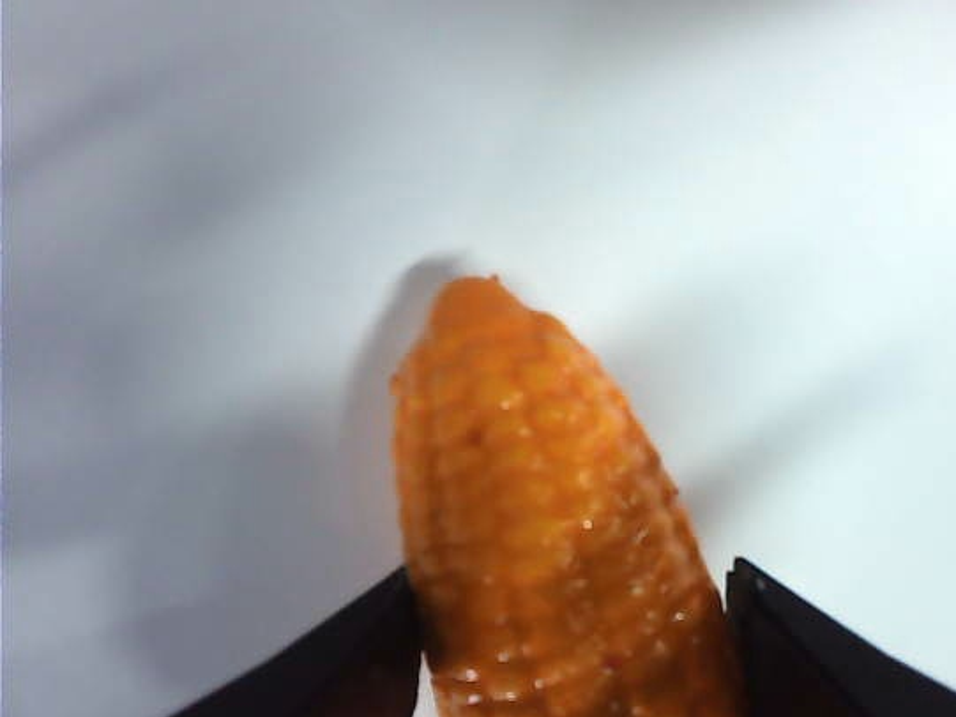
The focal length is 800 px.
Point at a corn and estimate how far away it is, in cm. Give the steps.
Position in the image: (557, 618)
Edge pixels: (423, 615), (696, 542)
Apparent span = √((696 - 423)² + (615 - 542)²) = 283 px
Actual span ≈ 4.2 cm
Distance from the camera = focal length · actual span / apparent span = 800 · 4.2 / 283 = 11.9 cm
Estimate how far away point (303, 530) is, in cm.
14.6
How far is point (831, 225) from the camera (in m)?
0.156
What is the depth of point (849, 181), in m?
0.155
